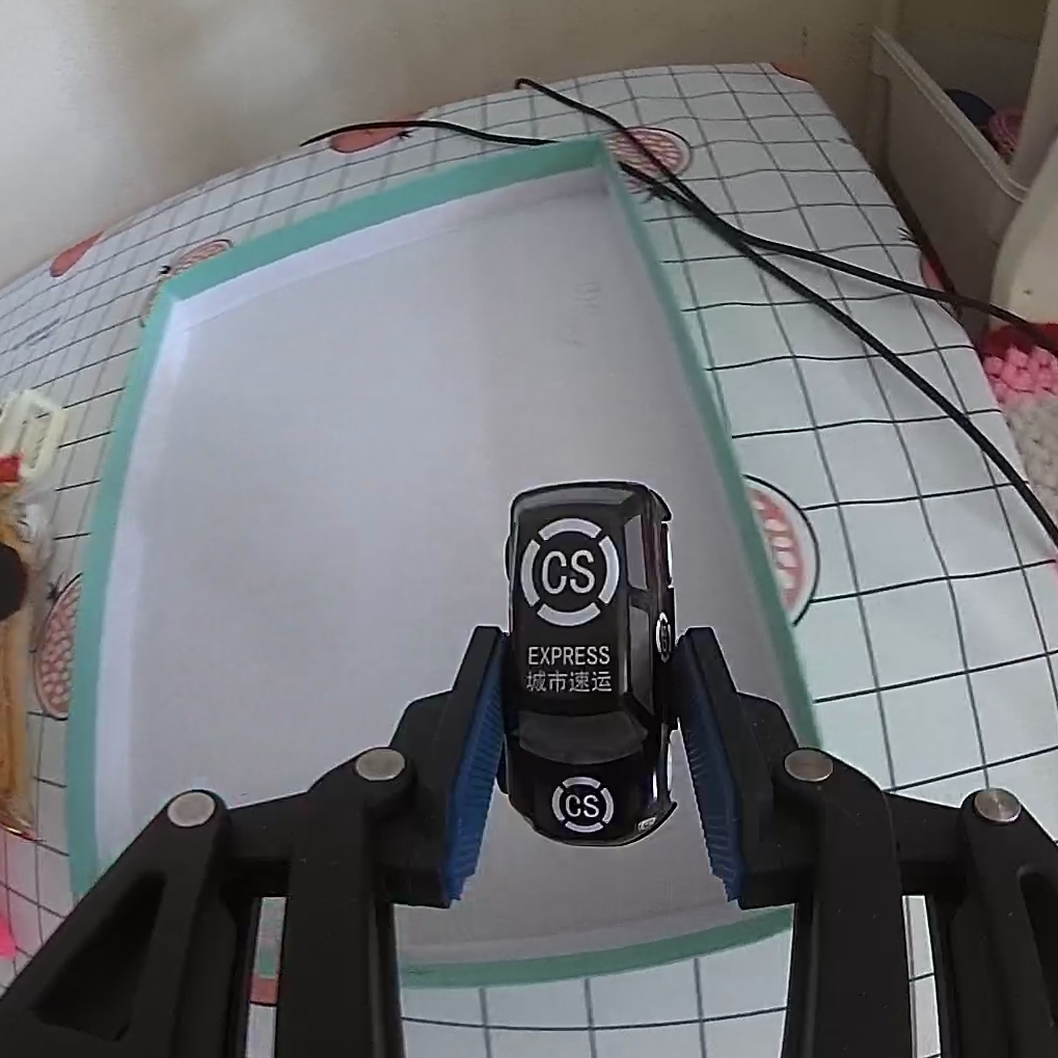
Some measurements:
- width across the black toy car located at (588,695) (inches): 1
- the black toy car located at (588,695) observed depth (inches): 4
